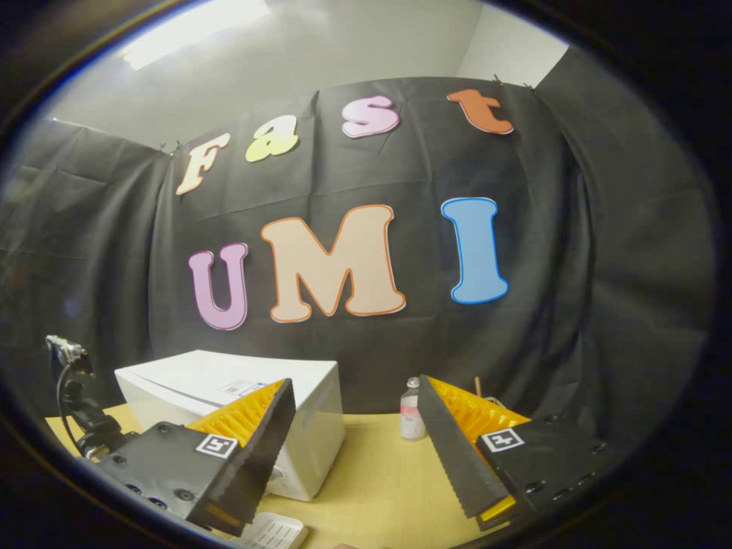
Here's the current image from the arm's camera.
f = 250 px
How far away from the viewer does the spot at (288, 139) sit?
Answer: The camera is 67.6 centimeters from the spot at (288, 139).
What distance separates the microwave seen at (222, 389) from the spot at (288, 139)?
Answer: The distance is about 81.9 centimeters.
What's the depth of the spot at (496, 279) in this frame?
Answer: About 54.5 centimeters.
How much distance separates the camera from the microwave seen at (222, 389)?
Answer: 29.7 centimeters.
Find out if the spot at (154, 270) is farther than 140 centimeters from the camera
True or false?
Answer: False.
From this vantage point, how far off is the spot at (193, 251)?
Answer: Close to 70.4 centimeters.
